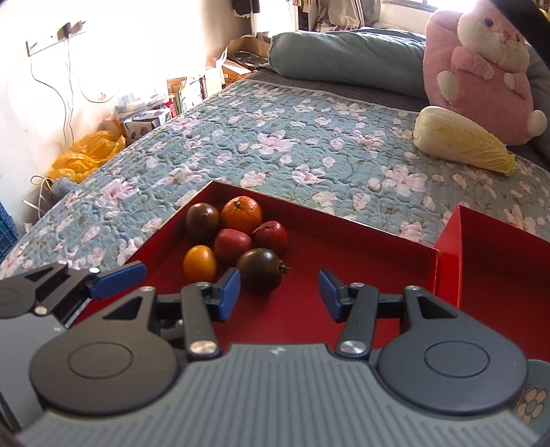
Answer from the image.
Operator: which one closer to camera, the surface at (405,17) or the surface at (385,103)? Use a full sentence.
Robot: Between the surface at (405,17) and the surface at (385,103), the one that comes first in depth is the surface at (385,103).
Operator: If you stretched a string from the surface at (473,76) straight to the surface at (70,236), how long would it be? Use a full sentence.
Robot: As the crow flies, the surface at (473,76) to the surface at (70,236) is 73.8 cm.
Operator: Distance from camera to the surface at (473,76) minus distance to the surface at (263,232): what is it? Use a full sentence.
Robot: The depth of the surface at (473,76) exceeds that of the surface at (263,232) by 12.6 cm.
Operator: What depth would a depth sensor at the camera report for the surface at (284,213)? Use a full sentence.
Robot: The z-distance from the camera to the surface at (284,213) is 24.8 cm.
